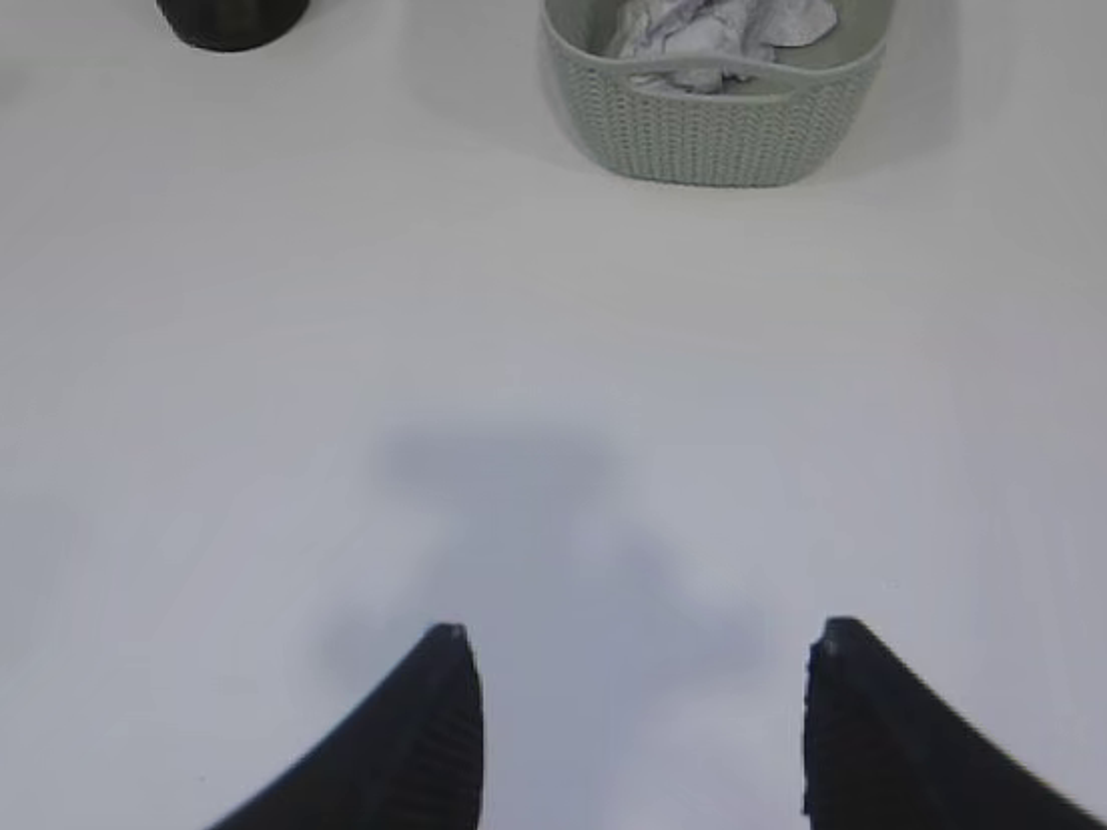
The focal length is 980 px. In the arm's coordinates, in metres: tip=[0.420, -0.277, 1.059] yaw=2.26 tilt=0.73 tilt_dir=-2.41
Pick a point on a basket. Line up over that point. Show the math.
Basket: at (759, 135)
Where the gripper would land: (653, 719)
Error right in the image ≈ 0.050 m
Error up in the image ≈ 0.246 m
Image right, in the arm's axes = (cos(yaw), sin(yaw)) = (cos(2.26), sin(2.26)) = (-0.636, 0.772)
Image up, in the arm's axes = (-sin(yaw), cos(yaw)) = (-0.772, -0.636)
Move = error right × image right + error up × image up = 0.050 × (-0.636, 0.772) + 0.246 × (-0.772, -0.636) = (-0.222, -0.118) m
New position = tip + move = (0.420, -0.277) + (-0.222, -0.118) = (0.198, -0.395) m
Distance to move = √((-0.222)² + (-0.118)²) = 0.251 m
Lined up to begin with (within 0.02 m)? 0.251 ≥ 0.02, so no
